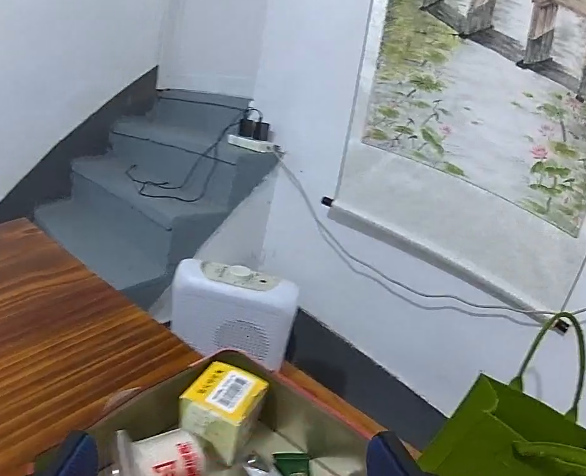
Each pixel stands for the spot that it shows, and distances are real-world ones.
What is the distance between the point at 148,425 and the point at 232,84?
153.4cm

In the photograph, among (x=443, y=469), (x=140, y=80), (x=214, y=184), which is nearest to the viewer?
(x=443, y=469)

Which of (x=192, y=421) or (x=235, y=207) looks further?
(x=235, y=207)

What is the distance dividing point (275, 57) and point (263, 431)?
1315 millimetres

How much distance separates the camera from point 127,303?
1.330 ft

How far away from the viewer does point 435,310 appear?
3.447 feet

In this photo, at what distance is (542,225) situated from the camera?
822 mm

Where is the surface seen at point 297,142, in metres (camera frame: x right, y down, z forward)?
(0.021, -0.329, 1.302)

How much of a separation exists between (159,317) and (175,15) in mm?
1530

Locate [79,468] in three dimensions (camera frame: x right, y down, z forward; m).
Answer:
(-0.054, 0.057, 0.074)

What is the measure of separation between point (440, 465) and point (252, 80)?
4.664ft

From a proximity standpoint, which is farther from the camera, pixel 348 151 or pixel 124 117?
pixel 124 117

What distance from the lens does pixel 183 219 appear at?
46.71 inches

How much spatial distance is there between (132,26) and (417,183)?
5.061 ft

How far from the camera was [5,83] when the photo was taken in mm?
1240

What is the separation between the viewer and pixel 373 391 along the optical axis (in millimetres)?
1229

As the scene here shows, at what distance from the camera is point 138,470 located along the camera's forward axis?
0.183 metres

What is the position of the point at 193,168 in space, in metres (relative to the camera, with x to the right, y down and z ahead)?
(-0.351, -0.262, 1.369)

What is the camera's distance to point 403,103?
1.001m

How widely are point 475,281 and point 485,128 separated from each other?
1.325ft

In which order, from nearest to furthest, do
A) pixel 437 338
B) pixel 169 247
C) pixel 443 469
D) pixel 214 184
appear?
pixel 443 469, pixel 437 338, pixel 169 247, pixel 214 184

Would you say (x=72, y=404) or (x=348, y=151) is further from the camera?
(x=348, y=151)

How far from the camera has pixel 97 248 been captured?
1.280 metres
